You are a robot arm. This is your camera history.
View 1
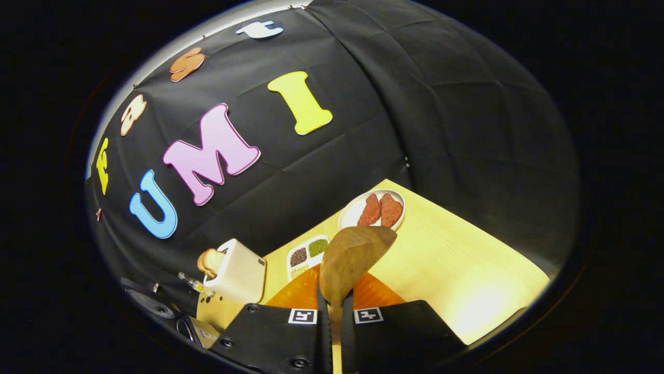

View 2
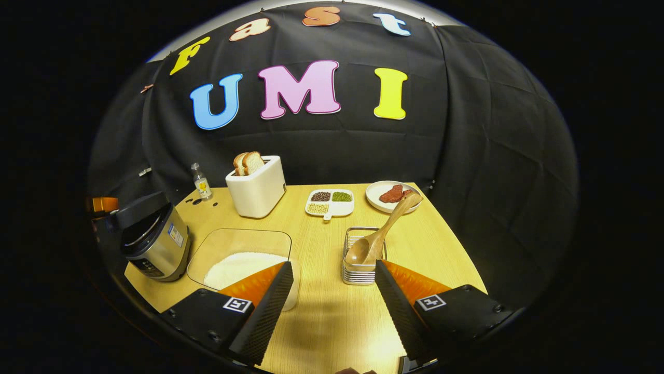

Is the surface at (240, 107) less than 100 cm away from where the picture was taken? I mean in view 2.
yep
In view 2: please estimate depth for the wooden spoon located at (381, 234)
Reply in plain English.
It's 28.7 cm away.
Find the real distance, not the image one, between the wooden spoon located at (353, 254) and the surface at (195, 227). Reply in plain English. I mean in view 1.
~76.5 cm
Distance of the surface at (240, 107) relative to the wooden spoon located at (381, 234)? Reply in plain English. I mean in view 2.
Around 78.7 cm.
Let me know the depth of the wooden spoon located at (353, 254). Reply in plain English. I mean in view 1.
Somewhere near 7.9 cm.
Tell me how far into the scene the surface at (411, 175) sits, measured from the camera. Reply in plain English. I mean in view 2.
Depth: 84.6 cm.
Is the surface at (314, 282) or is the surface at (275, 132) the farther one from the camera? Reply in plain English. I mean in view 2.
The surface at (275, 132) sits farther back.
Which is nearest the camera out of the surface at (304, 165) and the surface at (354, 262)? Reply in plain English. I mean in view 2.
The surface at (354, 262) is the nearer one.
